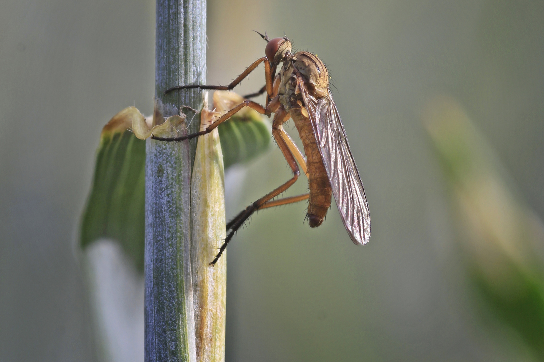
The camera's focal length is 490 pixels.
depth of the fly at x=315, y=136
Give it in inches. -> 1.0
